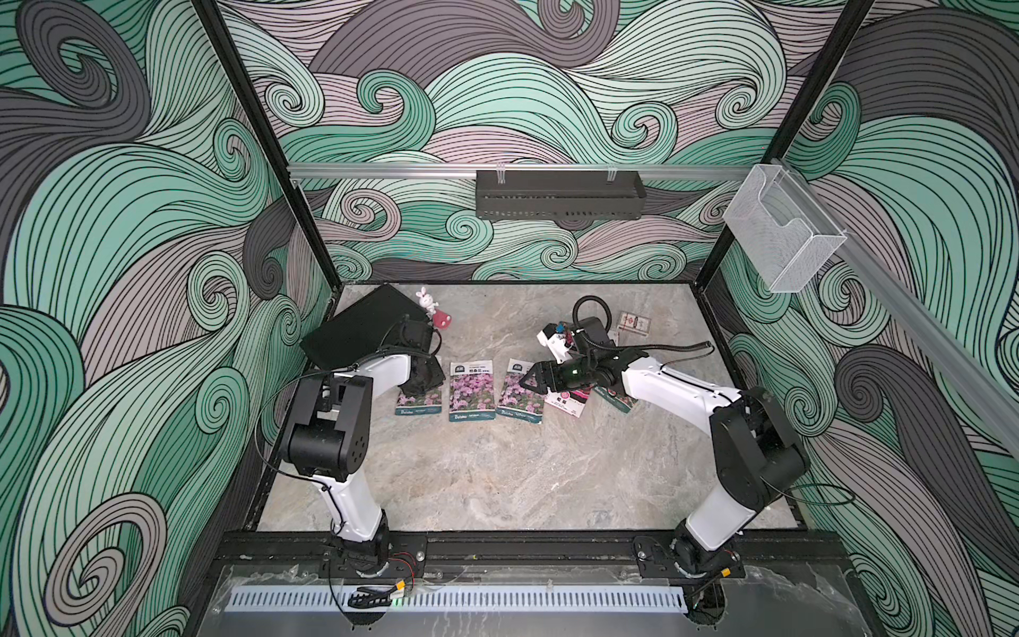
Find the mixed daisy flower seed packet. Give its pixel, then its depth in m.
(622, 403), 0.958 m
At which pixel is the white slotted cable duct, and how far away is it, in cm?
(280, 600), 71.1 cm
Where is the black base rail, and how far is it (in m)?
(236, 556), 0.755 m
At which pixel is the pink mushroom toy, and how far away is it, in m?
(442, 320), 1.117 m
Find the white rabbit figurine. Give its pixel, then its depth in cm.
(426, 301), 108.8 cm
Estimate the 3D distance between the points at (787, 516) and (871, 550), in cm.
12.6
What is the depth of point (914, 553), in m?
0.64
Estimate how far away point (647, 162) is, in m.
0.97
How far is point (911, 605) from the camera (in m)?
0.64
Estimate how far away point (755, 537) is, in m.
0.78
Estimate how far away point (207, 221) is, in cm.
73.7
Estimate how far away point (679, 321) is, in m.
1.14
